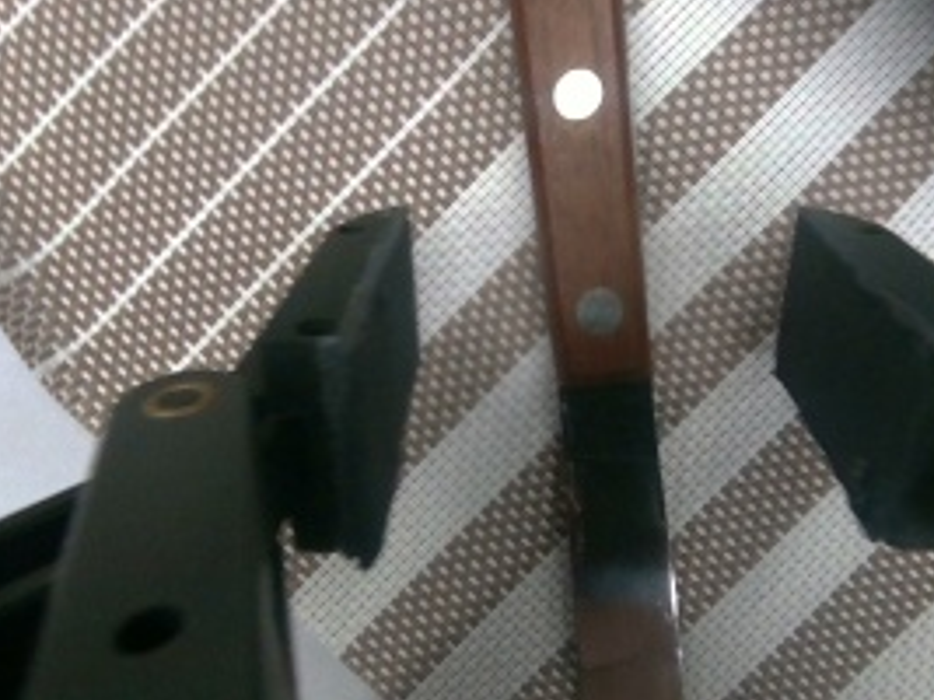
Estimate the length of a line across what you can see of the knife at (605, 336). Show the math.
Physical size ~ 1.2 cm
Edge pixels: (555, 342), (645, 333)
Apparent size = sqrt((645 - 555)**2 + (342 - 333)**2) = 90 px
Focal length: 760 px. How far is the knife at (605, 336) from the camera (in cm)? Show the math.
Depth = focal length * physical size / apparent size = 760 * 1.2 / 90 = 10.1 cm
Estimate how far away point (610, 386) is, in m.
0.095
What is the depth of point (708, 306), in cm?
10.7
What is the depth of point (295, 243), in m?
0.108
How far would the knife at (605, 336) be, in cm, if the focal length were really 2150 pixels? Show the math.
Depth = focal length * physical size / apparent size = 2150 * 1.2 / 90 = 28.7 cm
